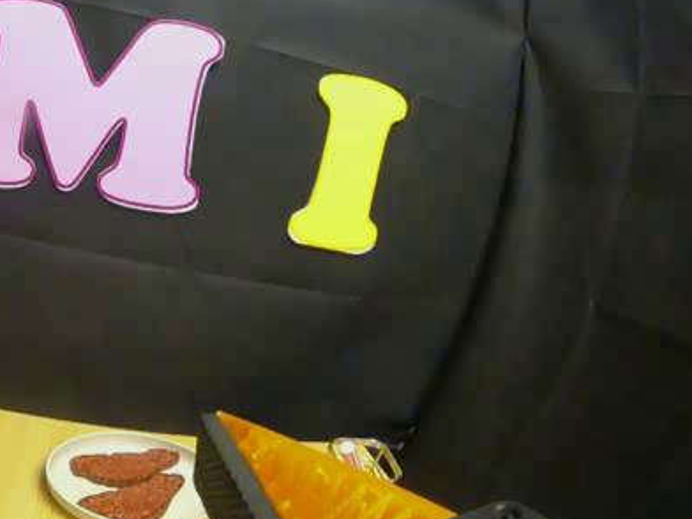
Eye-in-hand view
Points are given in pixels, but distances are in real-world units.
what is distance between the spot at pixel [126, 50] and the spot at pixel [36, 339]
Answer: 0.488 m
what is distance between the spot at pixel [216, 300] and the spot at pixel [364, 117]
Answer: 0.380 m
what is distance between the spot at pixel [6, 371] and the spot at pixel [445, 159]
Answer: 0.775 m
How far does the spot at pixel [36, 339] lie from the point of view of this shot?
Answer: 0.723 m
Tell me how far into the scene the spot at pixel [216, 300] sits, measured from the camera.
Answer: 0.821 m
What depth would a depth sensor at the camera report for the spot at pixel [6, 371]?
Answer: 0.716 m
